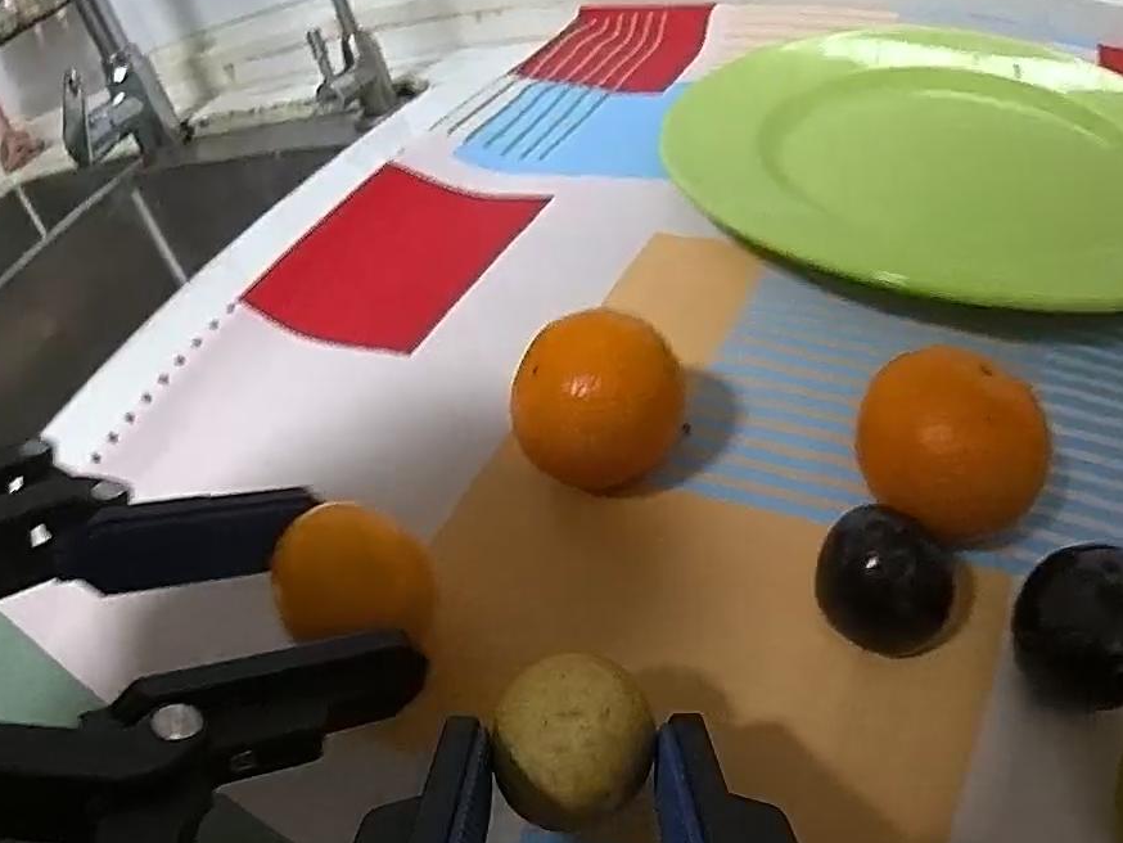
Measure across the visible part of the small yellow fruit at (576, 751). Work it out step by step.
Physical size ~ 2.6 cm
Edges: (532, 663), (609, 817)
Size in pixels = sqrt((609 - 532)**2 + (817 - 663)**2) = 172 px
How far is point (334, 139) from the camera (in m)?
0.44
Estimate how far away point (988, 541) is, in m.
0.15
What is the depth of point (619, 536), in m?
0.17
